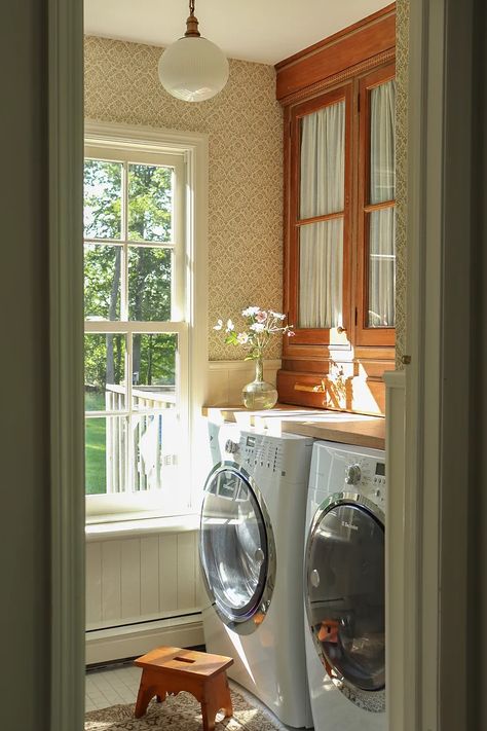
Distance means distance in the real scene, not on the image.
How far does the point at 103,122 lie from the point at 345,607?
2.30m

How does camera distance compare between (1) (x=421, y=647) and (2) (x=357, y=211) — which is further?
(2) (x=357, y=211)

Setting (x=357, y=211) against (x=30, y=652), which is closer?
(x=30, y=652)

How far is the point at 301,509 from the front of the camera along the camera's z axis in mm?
3064

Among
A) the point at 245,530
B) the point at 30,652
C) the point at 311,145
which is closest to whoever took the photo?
the point at 30,652

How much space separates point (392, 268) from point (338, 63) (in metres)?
0.99

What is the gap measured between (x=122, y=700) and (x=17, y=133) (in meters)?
2.59

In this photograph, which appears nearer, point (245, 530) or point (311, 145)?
point (245, 530)

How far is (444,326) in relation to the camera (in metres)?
1.85

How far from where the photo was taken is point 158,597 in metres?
3.80

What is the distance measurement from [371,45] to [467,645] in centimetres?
258

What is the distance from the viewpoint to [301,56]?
400cm

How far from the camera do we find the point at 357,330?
372 cm

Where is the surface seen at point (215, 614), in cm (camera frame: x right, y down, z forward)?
(-12, 104, 360)

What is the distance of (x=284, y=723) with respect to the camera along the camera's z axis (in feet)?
10.2

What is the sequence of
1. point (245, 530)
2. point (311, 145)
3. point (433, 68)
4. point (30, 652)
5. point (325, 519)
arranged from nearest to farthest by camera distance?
point (30, 652) < point (433, 68) < point (325, 519) < point (245, 530) < point (311, 145)

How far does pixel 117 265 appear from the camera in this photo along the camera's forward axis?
3.93m

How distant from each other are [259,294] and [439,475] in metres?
2.45

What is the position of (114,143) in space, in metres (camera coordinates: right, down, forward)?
(-0.58, -0.99, 3.86)

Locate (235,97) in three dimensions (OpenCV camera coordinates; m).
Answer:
(-0.04, -1.28, 4.12)

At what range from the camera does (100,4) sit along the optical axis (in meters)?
3.41

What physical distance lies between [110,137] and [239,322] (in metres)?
1.04

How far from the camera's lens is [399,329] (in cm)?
208
